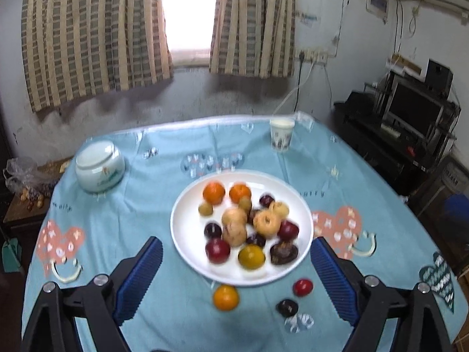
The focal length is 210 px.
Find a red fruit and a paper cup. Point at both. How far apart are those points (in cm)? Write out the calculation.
Red fruit: pixel (303, 287), depth ≈ 26.9 cm
Paper cup: pixel (282, 134), depth ≈ 54.7 cm
Offset across the image ≈ 29.1 cm
Depth offset = 54.7 − 26.9 = 27.8 cm
Straight-line distance = √(offset across the image² + depth offset²) = √(29.1² + 27.8²) = 40.2 cm
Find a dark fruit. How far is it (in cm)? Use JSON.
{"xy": [287, 307], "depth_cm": 24.9}
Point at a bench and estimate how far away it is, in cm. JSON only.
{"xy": [176, 321], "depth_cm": 23.8}
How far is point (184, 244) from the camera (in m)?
0.323
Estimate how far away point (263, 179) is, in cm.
44.5
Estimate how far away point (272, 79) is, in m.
1.112
